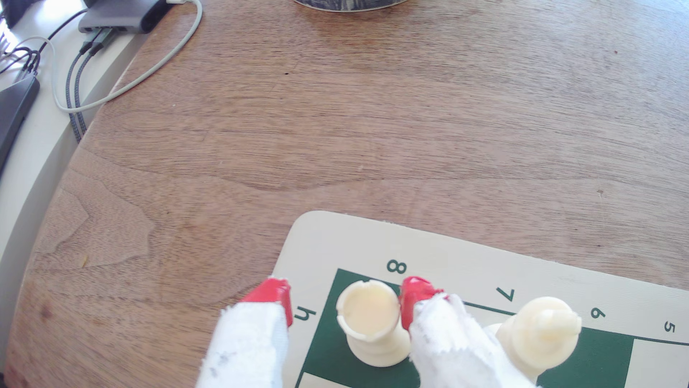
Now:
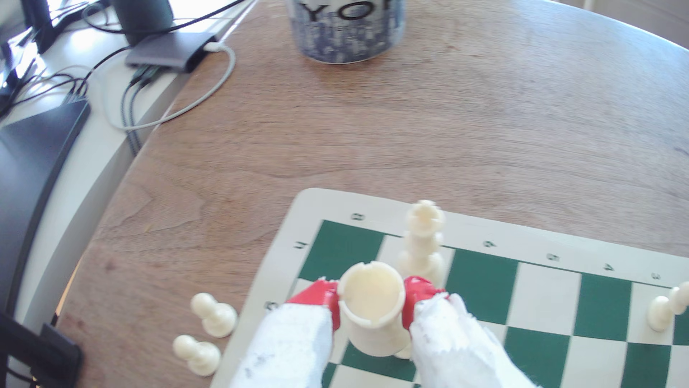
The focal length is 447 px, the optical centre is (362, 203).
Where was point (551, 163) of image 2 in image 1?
[656, 175]
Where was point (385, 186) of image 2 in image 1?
[435, 209]
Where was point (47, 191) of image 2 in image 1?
out of view
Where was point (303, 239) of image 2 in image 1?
[307, 302]
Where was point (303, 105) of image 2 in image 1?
[301, 70]
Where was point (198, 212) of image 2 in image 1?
[146, 243]
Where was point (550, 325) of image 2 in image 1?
out of view
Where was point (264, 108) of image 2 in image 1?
[244, 76]
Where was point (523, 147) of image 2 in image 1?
[622, 150]
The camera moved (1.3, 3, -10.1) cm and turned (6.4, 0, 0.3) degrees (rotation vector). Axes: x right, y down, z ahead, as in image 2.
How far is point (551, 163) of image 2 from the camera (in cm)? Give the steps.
In image 1: (656, 175)
Lens distortion: too large to triangulate
Depth by eye ~ 25.7 cm
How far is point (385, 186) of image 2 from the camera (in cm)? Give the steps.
In image 1: (435, 209)
Lens distortion: small
Without the rotation = (435, 209) rotated by (-6.4, 0, -0.3) degrees = (436, 259)
Parallax in y = 259 - 186 = 73 px
Pixels from centre = 259 - 203 = 56 px
Depth = (focal length * move down - pixels from centre * move ahead) / parallax = (447 * 3 - 56 * (-10.1)) / 73 = (1341 - (-565.6)) / 73 = 1906.6 / 73 = 26.1 cm
